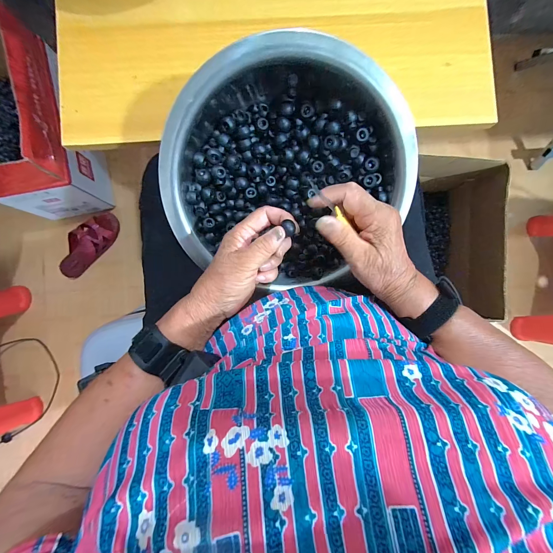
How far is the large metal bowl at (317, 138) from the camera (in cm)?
35.9
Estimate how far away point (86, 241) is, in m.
0.794
